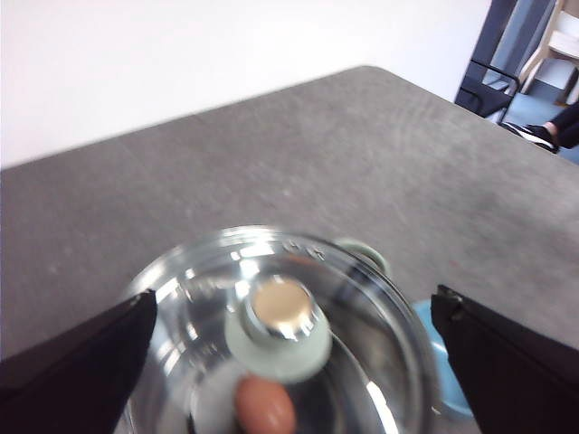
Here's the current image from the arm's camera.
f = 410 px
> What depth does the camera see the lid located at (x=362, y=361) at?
14.9 in
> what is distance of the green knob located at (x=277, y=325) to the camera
9.9 in
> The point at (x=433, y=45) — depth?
50.4 in
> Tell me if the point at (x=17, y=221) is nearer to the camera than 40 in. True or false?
true
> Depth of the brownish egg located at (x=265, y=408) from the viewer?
12.6 in
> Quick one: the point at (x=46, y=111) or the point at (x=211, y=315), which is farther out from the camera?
the point at (x=46, y=111)
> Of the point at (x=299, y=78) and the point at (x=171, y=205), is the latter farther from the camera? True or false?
false
